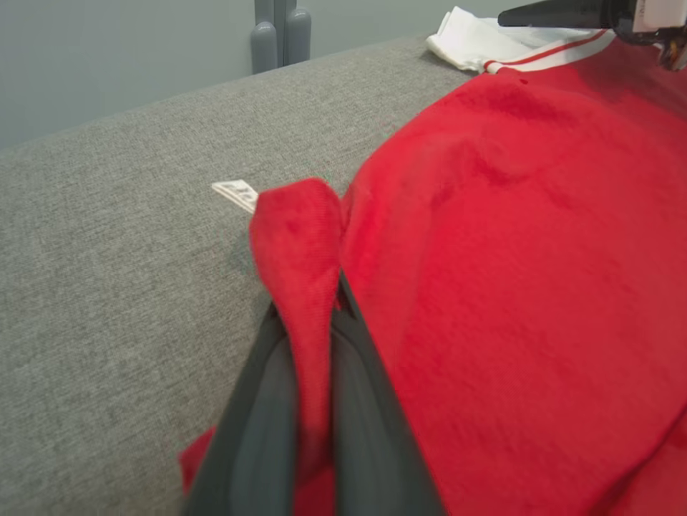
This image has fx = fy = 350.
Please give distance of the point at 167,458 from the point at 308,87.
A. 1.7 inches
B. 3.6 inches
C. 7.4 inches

C

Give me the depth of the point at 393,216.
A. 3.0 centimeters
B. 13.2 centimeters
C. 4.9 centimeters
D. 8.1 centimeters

B

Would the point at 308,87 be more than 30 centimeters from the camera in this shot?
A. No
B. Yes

A

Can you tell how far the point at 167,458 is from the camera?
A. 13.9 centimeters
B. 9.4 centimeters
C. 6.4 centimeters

B

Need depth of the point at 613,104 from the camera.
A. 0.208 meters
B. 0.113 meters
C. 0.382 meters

A

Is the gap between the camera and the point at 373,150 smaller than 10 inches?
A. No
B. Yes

B

